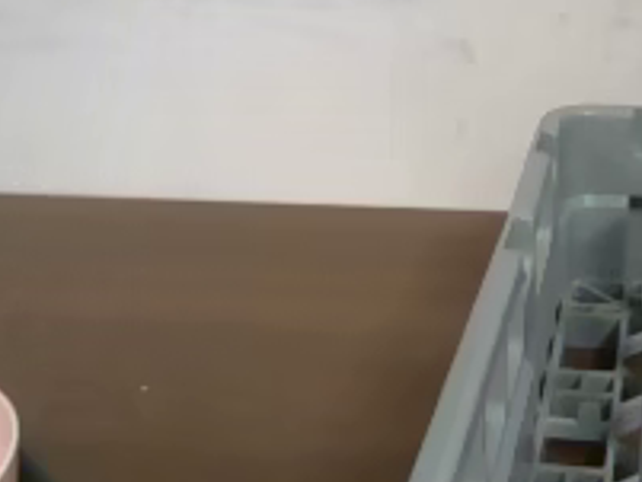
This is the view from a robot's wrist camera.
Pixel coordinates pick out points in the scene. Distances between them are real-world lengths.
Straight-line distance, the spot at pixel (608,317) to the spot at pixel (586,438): 9.2 cm.
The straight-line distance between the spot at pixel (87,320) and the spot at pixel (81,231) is 11.4 cm.
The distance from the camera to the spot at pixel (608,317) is 45.9 cm.
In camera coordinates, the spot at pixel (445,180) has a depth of 62.0 cm.
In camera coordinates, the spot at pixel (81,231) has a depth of 63.8 cm.
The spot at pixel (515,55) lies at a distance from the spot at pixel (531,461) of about 28.5 cm.
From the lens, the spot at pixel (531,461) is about 36.3 cm away.
